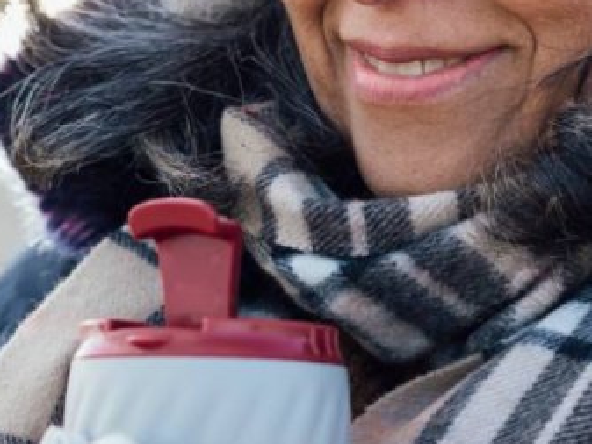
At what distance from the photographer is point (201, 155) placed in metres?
1.90

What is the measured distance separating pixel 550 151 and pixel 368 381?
0.32 metres

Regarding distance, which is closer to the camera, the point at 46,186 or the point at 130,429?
the point at 130,429

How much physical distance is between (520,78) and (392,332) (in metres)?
0.28

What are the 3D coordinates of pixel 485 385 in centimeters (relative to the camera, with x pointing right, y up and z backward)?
(17, -15, -158)

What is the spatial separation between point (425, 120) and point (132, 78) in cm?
39

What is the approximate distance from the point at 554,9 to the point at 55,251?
66 centimetres

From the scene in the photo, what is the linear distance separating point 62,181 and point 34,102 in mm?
107

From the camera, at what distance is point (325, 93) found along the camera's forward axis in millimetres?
1857

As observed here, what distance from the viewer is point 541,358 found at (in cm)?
157

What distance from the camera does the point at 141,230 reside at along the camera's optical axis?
1381 millimetres

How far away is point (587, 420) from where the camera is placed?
59.9 inches

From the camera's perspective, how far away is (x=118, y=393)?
134 cm

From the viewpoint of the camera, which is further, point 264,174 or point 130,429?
point 264,174

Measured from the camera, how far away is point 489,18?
167 centimetres

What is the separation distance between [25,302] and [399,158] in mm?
493

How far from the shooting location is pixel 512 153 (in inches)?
67.2

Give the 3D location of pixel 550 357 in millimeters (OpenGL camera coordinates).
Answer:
(226, -121, -1570)

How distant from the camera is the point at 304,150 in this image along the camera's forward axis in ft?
6.11

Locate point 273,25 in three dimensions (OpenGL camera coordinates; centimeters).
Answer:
(-3, 22, -203)
